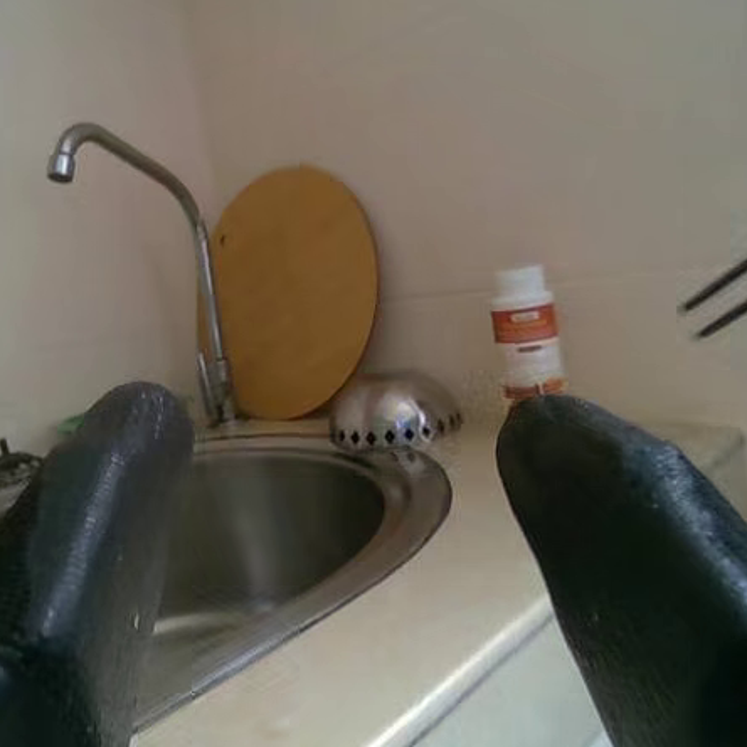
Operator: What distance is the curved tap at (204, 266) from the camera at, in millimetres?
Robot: approximately 809 millimetres
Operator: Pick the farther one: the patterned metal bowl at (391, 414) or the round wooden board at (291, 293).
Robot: the round wooden board
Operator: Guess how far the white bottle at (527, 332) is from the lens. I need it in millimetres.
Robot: approximately 529 millimetres
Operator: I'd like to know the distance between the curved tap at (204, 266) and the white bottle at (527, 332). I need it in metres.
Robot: approximately 0.411 metres
